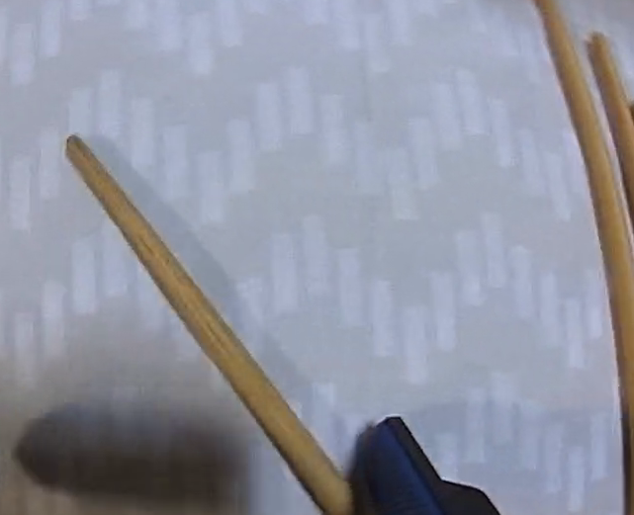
Going straight from the white tablecloth seen at x=186, y=43 to point x=23, y=264 covers 6 cm.
The white tablecloth seen at x=186, y=43 is at a depth of 13 cm.
The distance between the lens and point x=495, y=189 is 13 cm.
As far as I can tell, point x=325, y=430 is 12 cm from the camera.
Point x=353, y=448 appears at a camera distance of 12 cm.
The vector from point x=181, y=293 to point x=353, y=448 has a length of 5 cm.
The camera is separated from point x=180, y=396 by 12 cm.
Point x=181, y=293 appears at a camera distance of 12 cm.
